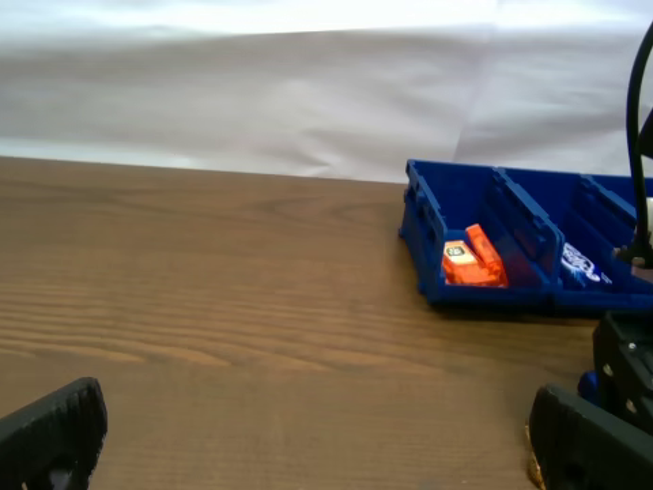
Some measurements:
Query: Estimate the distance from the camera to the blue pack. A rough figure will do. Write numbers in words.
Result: forty-one centimetres
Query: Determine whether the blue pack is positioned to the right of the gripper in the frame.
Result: yes
